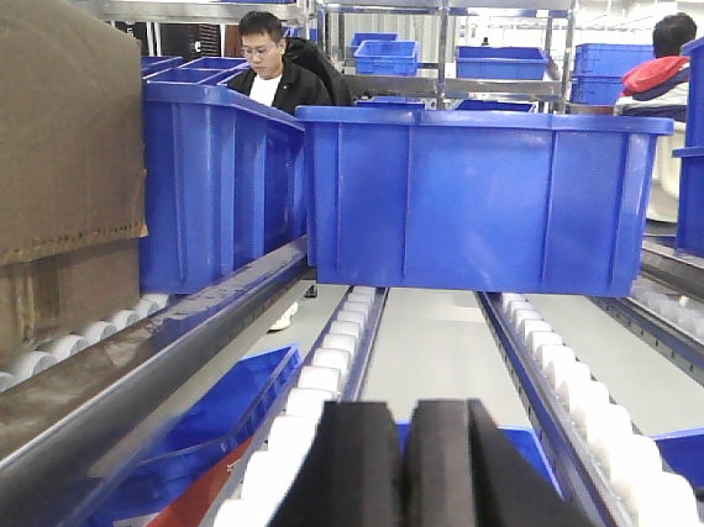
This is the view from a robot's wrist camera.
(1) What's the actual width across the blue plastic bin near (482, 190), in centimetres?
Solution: 17.0 centimetres.
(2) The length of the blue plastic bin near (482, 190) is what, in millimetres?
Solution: 319 millimetres.
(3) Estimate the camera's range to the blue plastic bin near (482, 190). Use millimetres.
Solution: 602 millimetres.
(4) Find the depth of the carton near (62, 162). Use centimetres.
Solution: 36.5 centimetres.
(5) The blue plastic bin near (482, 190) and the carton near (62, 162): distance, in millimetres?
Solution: 370 millimetres.
